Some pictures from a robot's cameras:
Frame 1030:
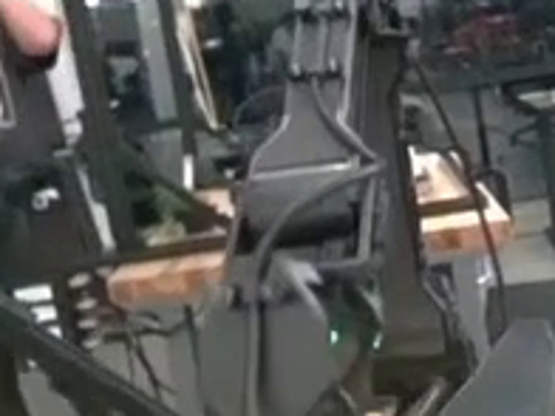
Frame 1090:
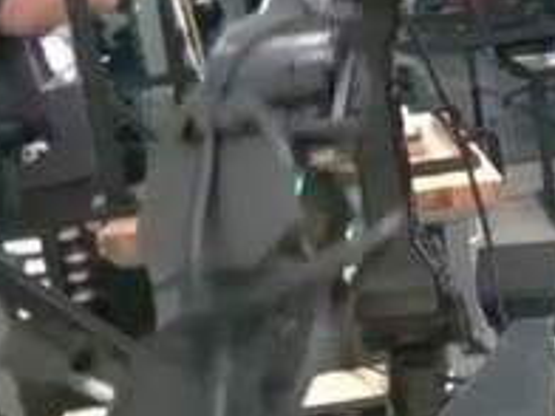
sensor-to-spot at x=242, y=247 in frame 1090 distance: 0.36 meters.
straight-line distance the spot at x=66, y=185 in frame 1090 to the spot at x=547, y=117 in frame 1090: 3.22 meters.
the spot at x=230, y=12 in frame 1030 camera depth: 4.57 meters.
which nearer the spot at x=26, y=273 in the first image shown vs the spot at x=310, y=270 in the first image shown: The spot at x=310, y=270 in the first image shown.
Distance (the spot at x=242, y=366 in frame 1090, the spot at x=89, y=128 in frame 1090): 1.66 meters.
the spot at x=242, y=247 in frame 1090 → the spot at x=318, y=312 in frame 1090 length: 0.07 meters.
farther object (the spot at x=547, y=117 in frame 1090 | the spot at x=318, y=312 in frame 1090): The spot at x=547, y=117 in frame 1090.
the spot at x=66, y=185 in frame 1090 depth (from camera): 2.06 meters.
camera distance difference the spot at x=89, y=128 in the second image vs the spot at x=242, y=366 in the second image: 1.61 meters.
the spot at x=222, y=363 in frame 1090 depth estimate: 0.39 meters.
